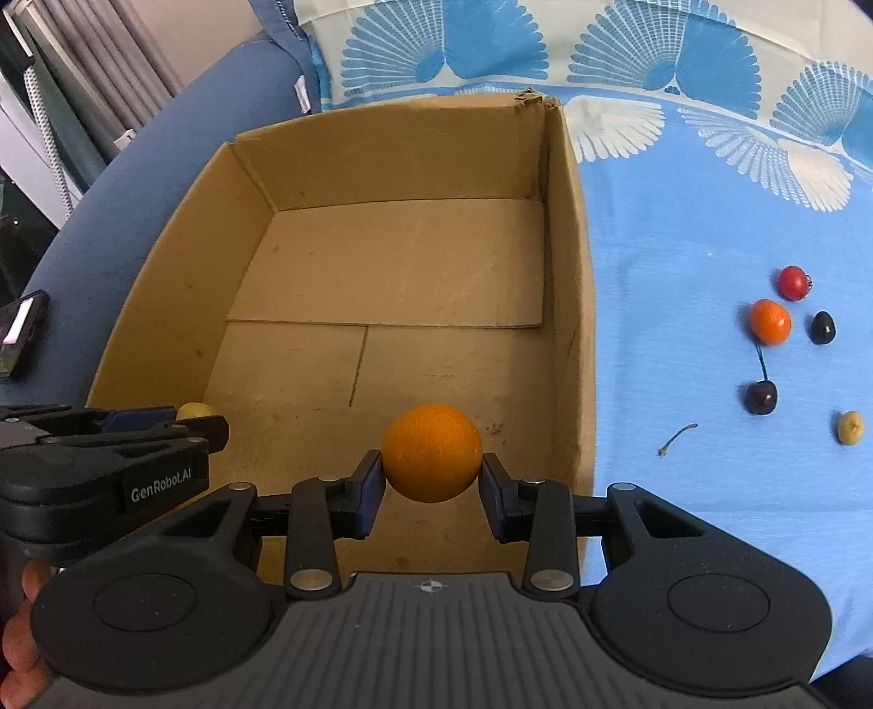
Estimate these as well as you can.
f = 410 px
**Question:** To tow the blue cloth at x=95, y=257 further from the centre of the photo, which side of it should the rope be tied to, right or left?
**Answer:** Left.

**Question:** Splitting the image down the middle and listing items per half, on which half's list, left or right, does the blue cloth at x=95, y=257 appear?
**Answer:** Left.

